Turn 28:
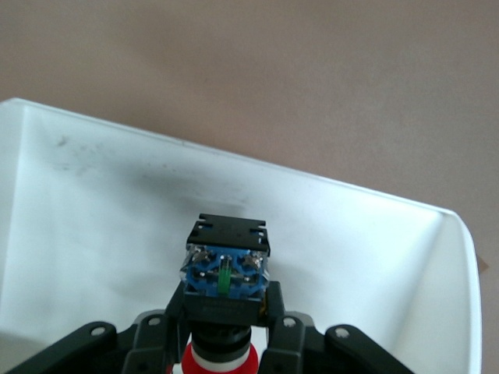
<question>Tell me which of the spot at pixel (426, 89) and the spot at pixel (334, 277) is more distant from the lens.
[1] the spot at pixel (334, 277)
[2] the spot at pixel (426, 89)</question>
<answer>2</answer>
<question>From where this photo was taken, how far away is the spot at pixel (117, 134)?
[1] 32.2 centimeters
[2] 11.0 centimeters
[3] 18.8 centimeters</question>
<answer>3</answer>
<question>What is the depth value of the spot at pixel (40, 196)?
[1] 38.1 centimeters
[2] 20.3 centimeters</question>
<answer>2</answer>
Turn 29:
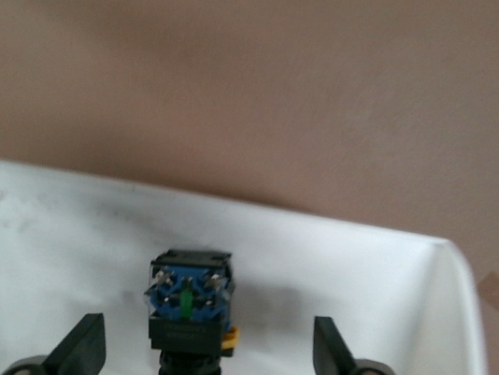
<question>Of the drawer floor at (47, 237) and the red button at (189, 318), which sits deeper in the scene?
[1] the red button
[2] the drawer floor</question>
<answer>2</answer>
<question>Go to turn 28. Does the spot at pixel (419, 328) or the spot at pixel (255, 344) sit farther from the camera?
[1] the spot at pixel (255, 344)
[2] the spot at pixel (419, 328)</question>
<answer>1</answer>
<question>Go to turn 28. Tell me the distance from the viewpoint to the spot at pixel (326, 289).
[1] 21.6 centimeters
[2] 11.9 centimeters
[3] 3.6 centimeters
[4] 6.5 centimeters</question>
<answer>1</answer>
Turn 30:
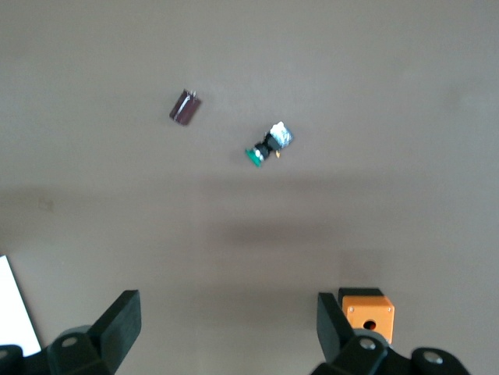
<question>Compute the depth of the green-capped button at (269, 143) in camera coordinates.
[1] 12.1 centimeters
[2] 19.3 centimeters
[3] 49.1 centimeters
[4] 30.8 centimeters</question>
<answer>3</answer>
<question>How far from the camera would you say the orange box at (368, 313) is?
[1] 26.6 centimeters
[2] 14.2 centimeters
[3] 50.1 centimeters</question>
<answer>3</answer>
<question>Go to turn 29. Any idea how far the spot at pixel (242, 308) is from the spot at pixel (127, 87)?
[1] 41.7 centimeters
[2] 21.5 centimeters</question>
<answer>2</answer>
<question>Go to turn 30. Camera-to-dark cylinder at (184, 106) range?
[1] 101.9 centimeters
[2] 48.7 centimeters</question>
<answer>2</answer>
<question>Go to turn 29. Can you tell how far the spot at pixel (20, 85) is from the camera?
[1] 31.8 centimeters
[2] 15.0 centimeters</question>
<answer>1</answer>
